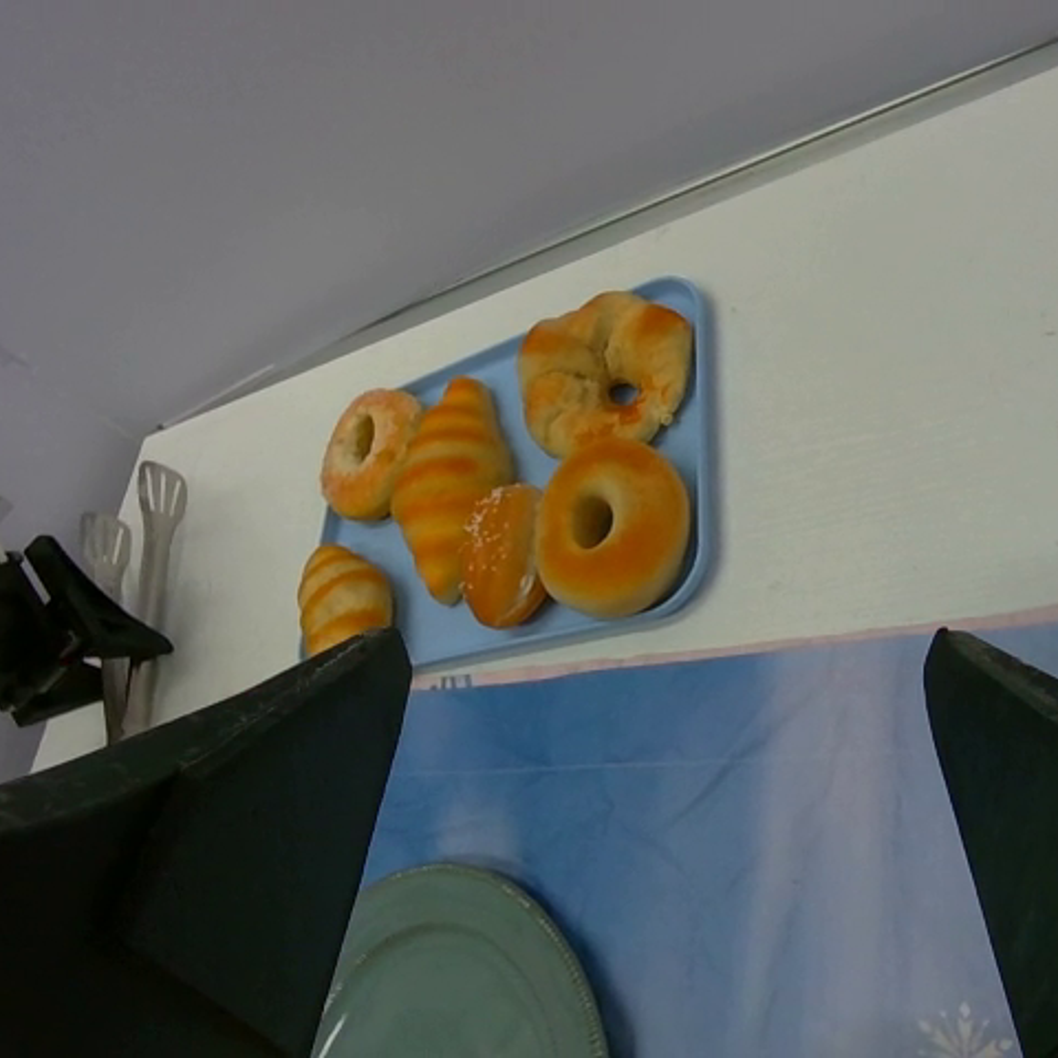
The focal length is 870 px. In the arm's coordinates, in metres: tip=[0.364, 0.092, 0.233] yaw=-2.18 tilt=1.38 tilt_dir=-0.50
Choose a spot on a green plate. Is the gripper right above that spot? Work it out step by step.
Green plate: at (455, 968)
Going straight down, the gripper lands at: (982, 832)
Error right in the image ≈ -0.250 m
Error up in the image ≈ -0.043 m
Image right, in the arm's axes = (cos(yaw), sin(yaw)) = (cos(-2.18), sin(-2.18)) = (-0.572, -0.820)
Image up, in the arm's axes = (-sin(yaw), cos(yaw)) = (0.820, -0.572)
Move = error right × image right + error up × image up = -0.250 × (-0.572, -0.820) + (-0.043) × (0.820, -0.572) = (0.108, 0.230) m
Goal = tip + move = (0.364, 0.092) + (0.108, 0.230) = (0.472, 0.322) m
Length of the move = √(0.108² + 0.230²) = 0.254 m
Lined up (within 0.02 m)? 0.254 ≥ 0.02, so no
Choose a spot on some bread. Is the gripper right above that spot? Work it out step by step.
Bread: at (459, 457)
Going straight down, the gripper lands at: (982, 832)
Error right in the image ≈ -0.258 m
Error up in the image ≈ 0.230 m
Image right, in the arm's axes = (cos(yaw), sin(yaw)) = (cos(-2.18), sin(-2.18)) = (-0.572, -0.820)
Image up, in the arm's axes = (-sin(yaw), cos(yaw)) = (0.820, -0.572)
Move = error right × image right + error up × image up = -0.258 × (-0.572, -0.820) + 0.230 × (0.820, -0.572) = (0.336, 0.080) m
Goal = tip + move = (0.364, 0.092) + (0.336, 0.080) = (0.700, 0.172) m
Length of the move = √(0.336² + 0.080²) = 0.345 m
Lined up (within 0.02 m)? 0.345 ≥ 0.02, so no
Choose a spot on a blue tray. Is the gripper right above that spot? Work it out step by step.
Blue tray: at (439, 633)
Going straight down, the gripper lands at: (982, 832)
Error right in the image ≈ -0.294 m
Error up in the image ≈ 0.137 m
Image right, in the arm's axes = (cos(yaw), sin(yaw)) = (cos(-2.18), sin(-2.18)) = (-0.572, -0.820)
Image up, in the arm's axes = (-sin(yaw), cos(yaw)) = (0.820, -0.572)
Move = error right × image right + error up × image up = -0.294 × (-0.572, -0.820) + 0.137 × (0.820, -0.572) = (0.281, 0.163) m
Goal = tip + move = (0.364, 0.092) + (0.281, 0.163) = (0.645, 0.255) m
Length of the move = √(0.281² + 0.163²) = 0.325 m
Lined up (within 0.02 m)? 0.325 ≥ 0.02, so no
